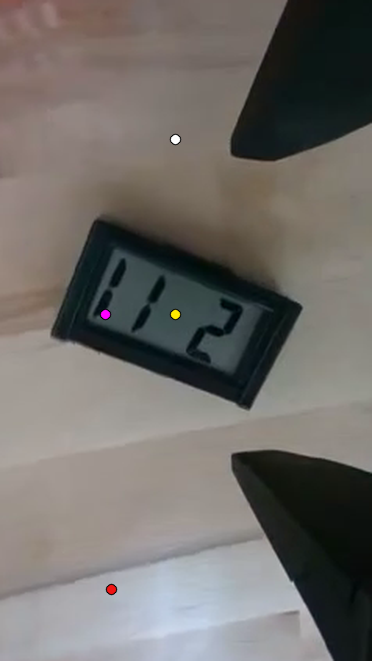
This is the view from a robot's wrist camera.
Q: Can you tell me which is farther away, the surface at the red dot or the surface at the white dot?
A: the surface at the red dot
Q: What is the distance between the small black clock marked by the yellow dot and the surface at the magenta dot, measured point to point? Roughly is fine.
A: 2 cm
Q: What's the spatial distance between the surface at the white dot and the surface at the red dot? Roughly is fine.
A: 16 cm
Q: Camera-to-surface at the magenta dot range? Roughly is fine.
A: 14 cm
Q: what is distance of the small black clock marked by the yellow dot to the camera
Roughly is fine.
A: 14 cm
